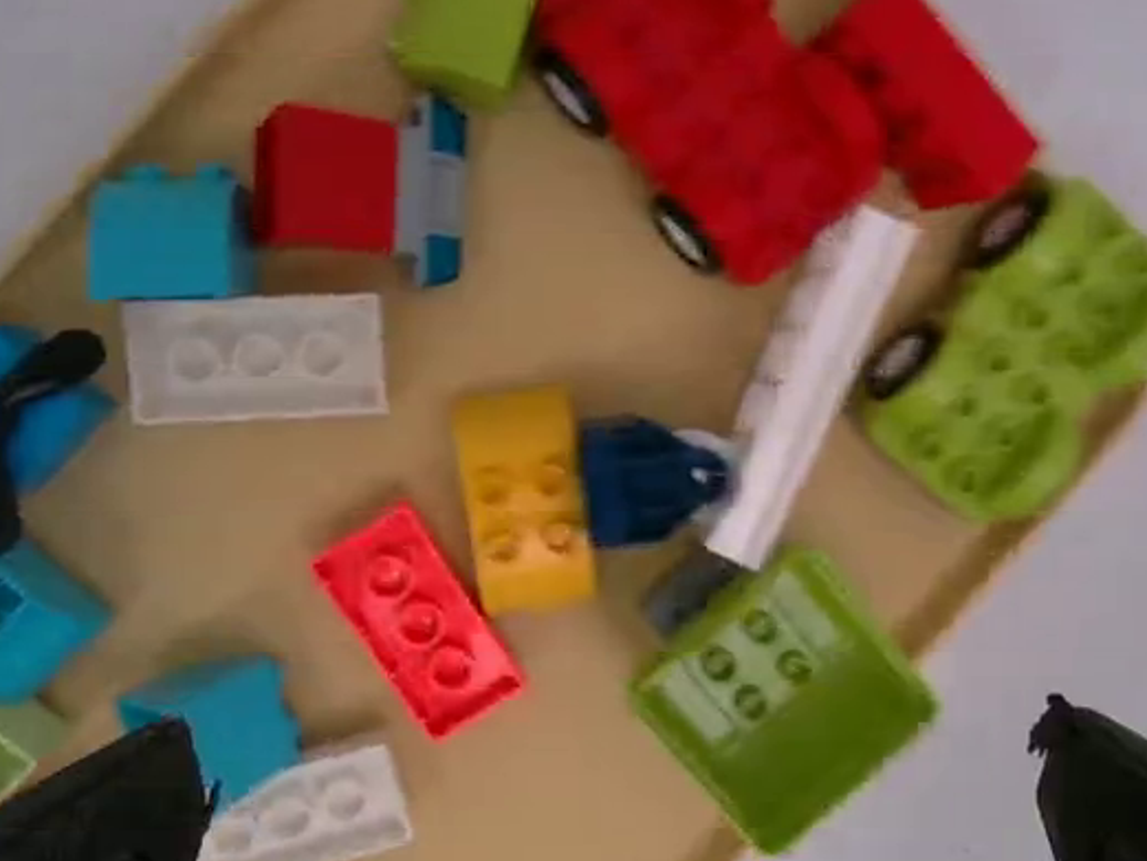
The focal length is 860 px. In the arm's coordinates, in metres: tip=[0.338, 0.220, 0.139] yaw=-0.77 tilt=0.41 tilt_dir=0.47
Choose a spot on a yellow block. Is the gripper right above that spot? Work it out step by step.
Yellow block: pixel (522, 498)
Going straight down, the gripper lands at: (550, 540)
Gap right in the picture ≈ -0.008 m
Gap up in the picture ≈ 0.011 m
Picture right, in the arm's axes = (cos(yaw), sin(yaw)) = (cos(-0.77), sin(-0.77)) = (0.718, -0.696)
Picture up, in the arm's axes = (-sin(yaw), cos(yaw)) = (0.696, 0.718)
Move = gap right × picture right + gap up × picture up = -0.008 × (0.718, -0.696) + 0.011 × (0.696, 0.718) = (0.002, 0.013) m
Target = tip + move = (0.338, 0.220) + (0.002, 0.013) = (0.340, 0.233) m
Length of the move = √(0.002² + 0.013²) = 0.013 m
Lined up (within 0.02 m)? 0.013 < 0.02, so yes
